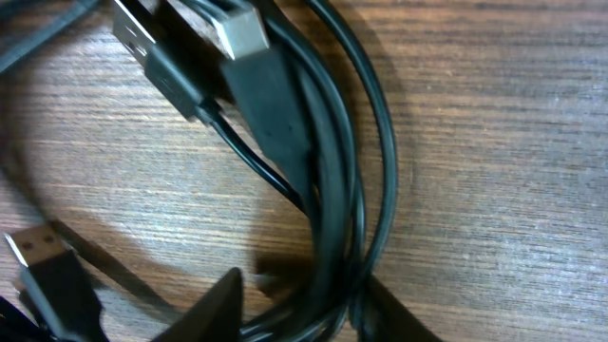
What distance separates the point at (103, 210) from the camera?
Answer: 10.3 centimeters.
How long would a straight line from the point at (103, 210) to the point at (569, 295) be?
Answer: 14.8 centimeters.
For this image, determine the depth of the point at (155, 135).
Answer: 8.9 centimeters.
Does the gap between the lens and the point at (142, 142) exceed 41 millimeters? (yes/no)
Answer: Yes.
